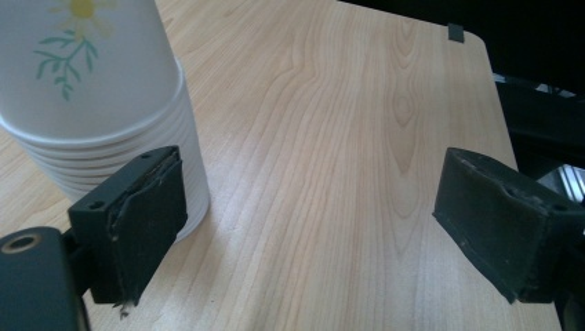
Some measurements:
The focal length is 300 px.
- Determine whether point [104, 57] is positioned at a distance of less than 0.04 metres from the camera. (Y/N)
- N
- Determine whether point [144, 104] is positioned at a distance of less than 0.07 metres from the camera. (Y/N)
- N
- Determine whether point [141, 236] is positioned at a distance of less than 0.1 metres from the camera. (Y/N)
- Y
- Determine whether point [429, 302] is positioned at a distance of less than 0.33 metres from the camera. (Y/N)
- Y
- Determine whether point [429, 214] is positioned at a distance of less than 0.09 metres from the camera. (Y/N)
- N
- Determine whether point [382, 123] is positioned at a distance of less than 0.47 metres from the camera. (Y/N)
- Y
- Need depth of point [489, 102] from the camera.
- Looks like 0.317 metres.
